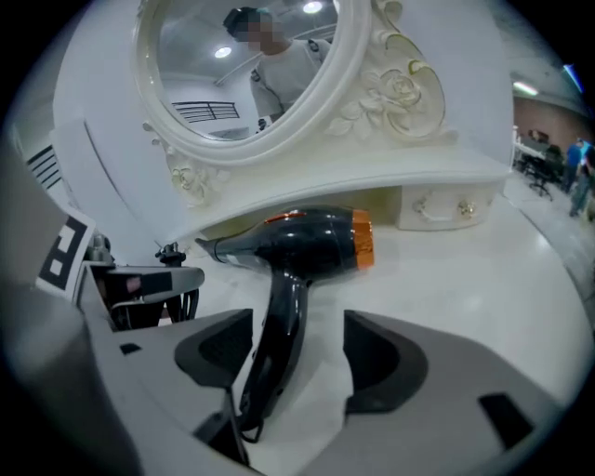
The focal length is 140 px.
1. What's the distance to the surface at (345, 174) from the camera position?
15.7 cm.
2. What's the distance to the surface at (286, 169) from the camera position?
25.9 cm.
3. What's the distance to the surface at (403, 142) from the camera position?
17.4 cm.
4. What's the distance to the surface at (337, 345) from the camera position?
11.6 cm.
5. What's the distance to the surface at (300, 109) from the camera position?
17.1 cm.
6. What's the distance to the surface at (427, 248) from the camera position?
14.1 cm.
